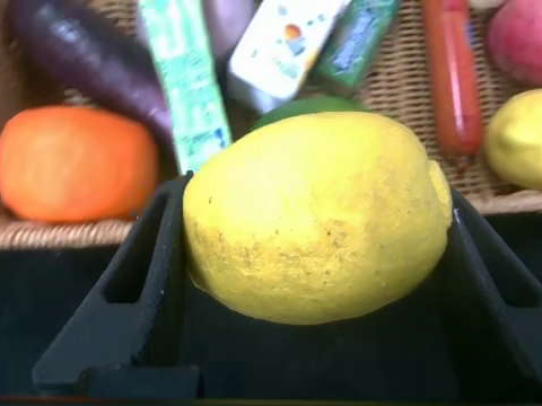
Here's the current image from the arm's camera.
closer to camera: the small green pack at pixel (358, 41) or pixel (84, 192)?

pixel (84, 192)

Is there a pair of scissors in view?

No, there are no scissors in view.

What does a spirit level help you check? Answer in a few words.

Whether a surface is level

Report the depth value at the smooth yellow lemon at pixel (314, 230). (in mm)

81

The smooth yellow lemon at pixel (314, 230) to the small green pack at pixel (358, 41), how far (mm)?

190

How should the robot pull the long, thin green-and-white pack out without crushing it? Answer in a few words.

Grip its narrow sides gently

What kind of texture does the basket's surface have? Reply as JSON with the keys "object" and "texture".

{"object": "basket", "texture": "woven"}

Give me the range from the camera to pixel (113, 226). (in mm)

169

